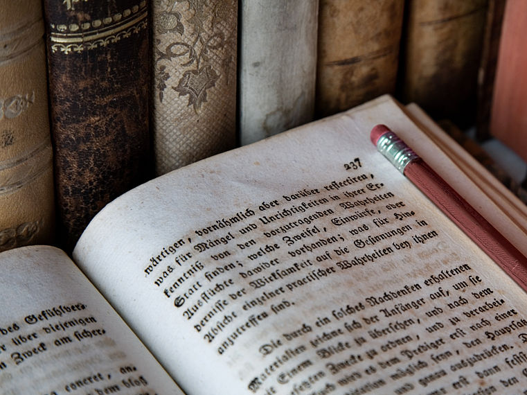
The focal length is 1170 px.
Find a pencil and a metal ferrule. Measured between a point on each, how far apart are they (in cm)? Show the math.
Pencil: pixel (523, 271), depth ≈ 37.0 cm
Metal ferrule: pixel (395, 150), depth ≈ 40.4 cm
Offset across the image ≈ 5.6 cm
Depth offset = 40.4 - 37.0 = 3.4 cm
Straight-line distance = sqrt(offset across the image^2 + depth offset^2) = sqrt(5.6^2 + 3.4^2) = 6.6 cm
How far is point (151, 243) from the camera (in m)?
0.372
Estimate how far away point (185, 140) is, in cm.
41.0
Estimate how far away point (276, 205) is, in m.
0.387
